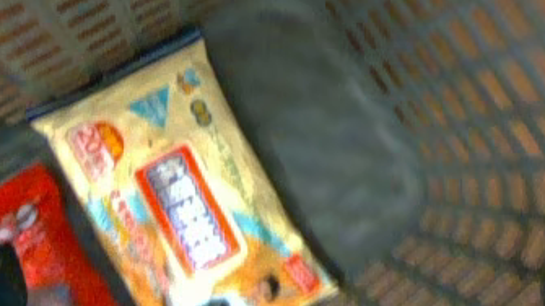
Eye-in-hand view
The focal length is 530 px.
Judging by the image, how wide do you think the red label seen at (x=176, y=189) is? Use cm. 3.9 cm.
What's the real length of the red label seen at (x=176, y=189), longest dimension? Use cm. 8.3 cm.
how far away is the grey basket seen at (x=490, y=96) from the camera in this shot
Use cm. 31.6 cm.
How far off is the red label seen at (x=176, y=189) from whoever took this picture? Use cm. 36.5 cm.
